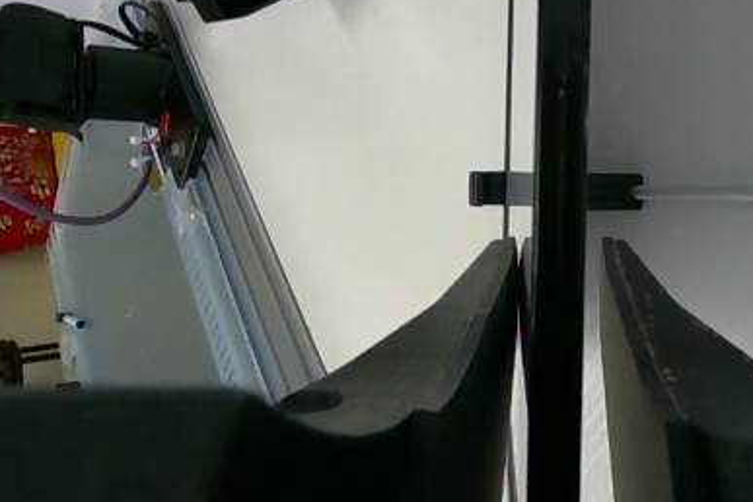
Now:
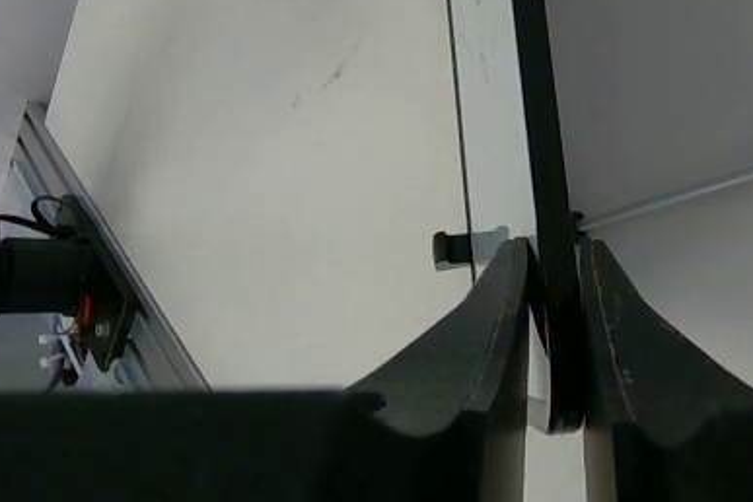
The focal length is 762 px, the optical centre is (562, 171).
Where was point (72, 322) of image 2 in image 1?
[156, 132]
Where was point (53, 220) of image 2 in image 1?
[140, 26]
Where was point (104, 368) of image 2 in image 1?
[180, 185]
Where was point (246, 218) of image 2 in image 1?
[307, 74]
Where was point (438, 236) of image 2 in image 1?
[474, 174]
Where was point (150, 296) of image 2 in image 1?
[220, 123]
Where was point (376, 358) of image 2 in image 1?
[414, 262]
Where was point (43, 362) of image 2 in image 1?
[134, 163]
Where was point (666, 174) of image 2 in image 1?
[747, 161]
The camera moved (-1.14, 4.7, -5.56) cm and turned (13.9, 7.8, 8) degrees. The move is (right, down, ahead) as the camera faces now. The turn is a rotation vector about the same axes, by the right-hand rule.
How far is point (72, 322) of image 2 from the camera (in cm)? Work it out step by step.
Same point in image 1: (156, 132)
Lens distortion: small
Corrected for the turn = (156, 132) rotated by (-13.9, -7.8, -8) degrees = (9, 396)
Shift in y = 396 − 322 = 74 px
Pixels from centre = 396 − 171 = 225 px
Depth = (focal length × move down − pixels from centre × move ahead) ÷ shift = (762 × 4.7 − 225 × (-5.56)) ÷ 74 = (3581.4 − (-1251)) ÷ 74 = 4832.4 ÷ 74 = 65.3 cm
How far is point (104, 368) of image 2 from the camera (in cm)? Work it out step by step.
Same point in image 1: (180, 185)
Lens distortion: small
Corrected for the turn = (180, 185) rotated by (-13.9, -7.8, -8) degrees = (38, 453)
Shift in y = 453 − 368 = 85 px
Pixels from centre = 453 − 171 = 282 px
Depth = (focal length × move down − pixels from centre × move ahead) ÷ shift = (762 × 4.7 − 282 × (-5.56)) ÷ 85 = (3581.4 − (-1567.92)) ÷ 85 = 5149.32 ÷ 85 = 60.6 cm
